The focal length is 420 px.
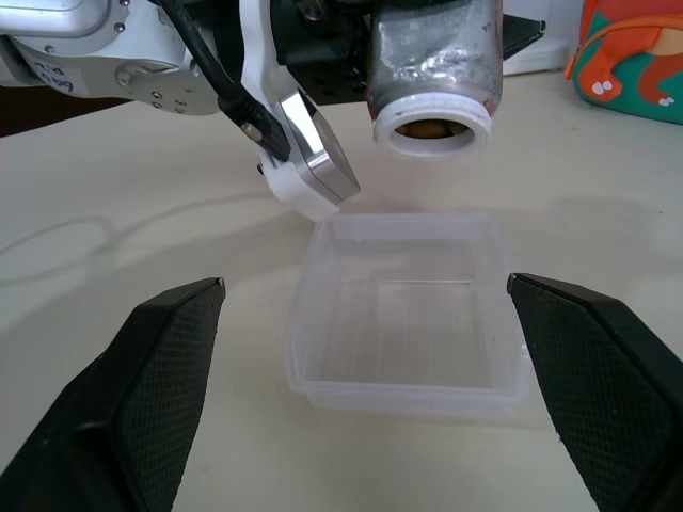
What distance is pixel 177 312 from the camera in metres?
0.07

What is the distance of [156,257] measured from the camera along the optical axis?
12.74 inches

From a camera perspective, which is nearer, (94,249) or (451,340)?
(451,340)

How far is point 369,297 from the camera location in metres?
0.26

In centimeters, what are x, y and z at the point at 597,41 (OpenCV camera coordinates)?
(27.7, -22.6, 44.1)

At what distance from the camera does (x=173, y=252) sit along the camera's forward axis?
32.6 centimetres

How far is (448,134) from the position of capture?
0.17 meters

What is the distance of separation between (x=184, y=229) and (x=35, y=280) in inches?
4.50

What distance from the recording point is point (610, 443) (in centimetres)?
6.6

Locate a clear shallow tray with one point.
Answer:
(406, 320)

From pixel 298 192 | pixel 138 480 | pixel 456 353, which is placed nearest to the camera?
pixel 138 480

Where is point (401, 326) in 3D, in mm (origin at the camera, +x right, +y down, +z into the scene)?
(38, 42, 241)

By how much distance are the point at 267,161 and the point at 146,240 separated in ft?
0.72

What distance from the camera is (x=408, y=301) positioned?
0.26m

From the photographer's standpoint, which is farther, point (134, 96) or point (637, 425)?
point (134, 96)

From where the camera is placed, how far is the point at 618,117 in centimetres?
43.0

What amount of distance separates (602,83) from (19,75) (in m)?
0.50

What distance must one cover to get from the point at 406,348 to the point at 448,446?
0.06 m
